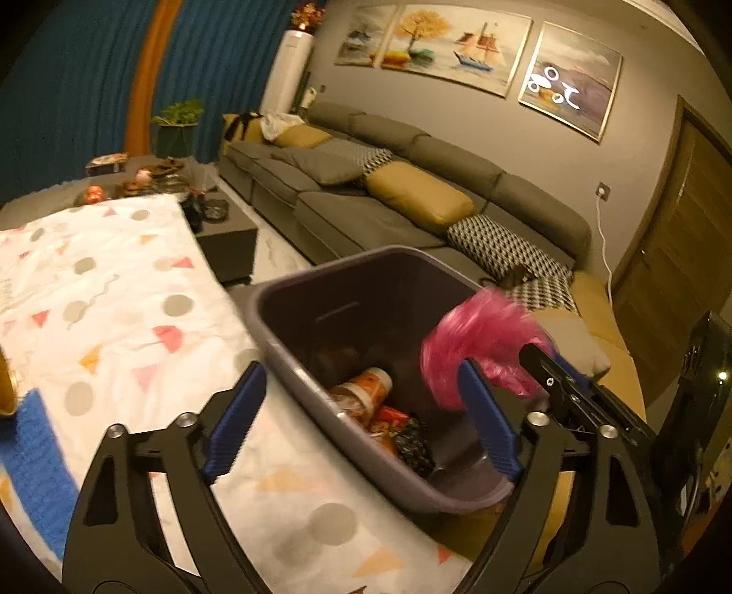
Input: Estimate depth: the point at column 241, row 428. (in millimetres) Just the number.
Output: 80
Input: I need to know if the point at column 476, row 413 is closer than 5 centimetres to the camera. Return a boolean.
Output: False
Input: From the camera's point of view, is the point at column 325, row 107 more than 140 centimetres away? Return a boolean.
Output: True
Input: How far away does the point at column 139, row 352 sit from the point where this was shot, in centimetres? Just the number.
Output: 16.6
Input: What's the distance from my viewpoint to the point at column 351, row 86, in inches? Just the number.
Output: 84.6
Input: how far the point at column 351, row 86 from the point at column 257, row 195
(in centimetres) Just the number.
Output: 151.5
